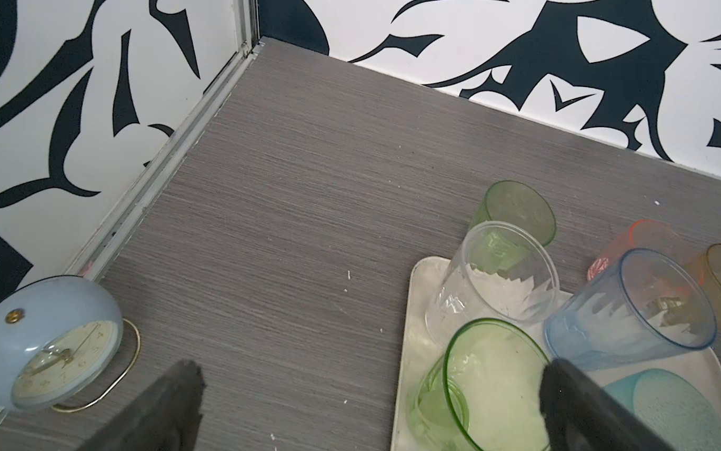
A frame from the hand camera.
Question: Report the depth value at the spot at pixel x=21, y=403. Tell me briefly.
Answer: Looks like 265 millimetres.

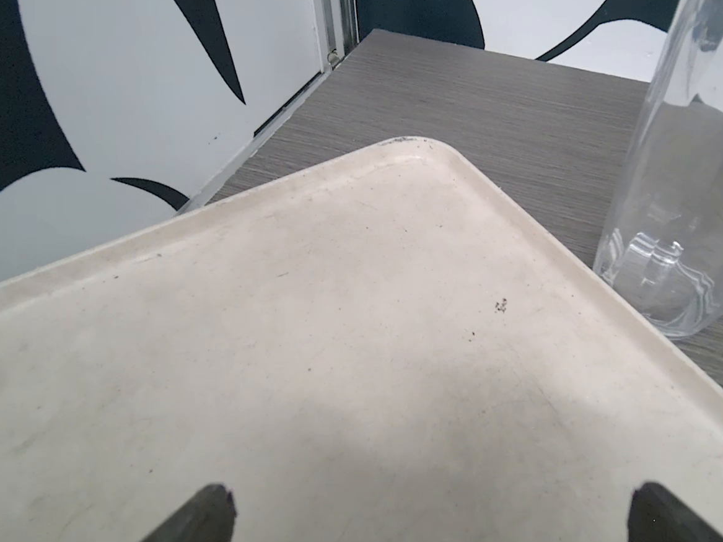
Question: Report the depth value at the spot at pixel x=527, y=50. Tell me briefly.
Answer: Looks like 364 millimetres.

